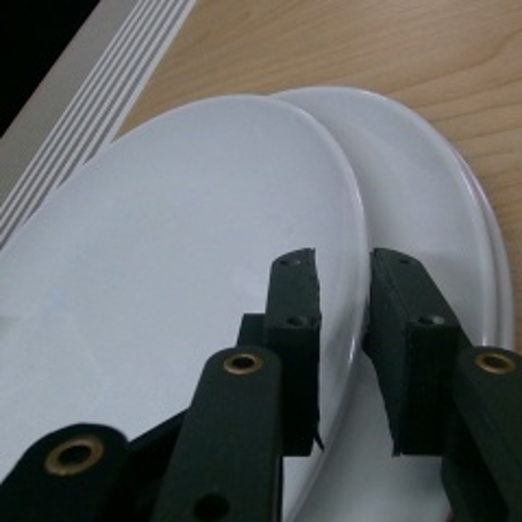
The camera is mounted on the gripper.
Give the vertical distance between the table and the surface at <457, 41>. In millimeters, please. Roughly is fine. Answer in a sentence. Its height is 0 mm.
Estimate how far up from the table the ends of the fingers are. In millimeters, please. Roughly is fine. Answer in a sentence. I'd estimate 30 mm.
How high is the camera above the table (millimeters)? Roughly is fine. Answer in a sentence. It's 114 mm up.
